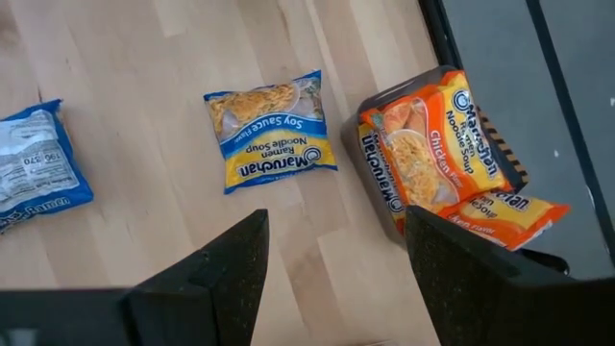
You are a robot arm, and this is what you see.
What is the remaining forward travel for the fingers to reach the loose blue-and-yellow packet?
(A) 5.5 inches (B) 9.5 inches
B
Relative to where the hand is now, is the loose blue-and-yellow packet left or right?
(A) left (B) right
A
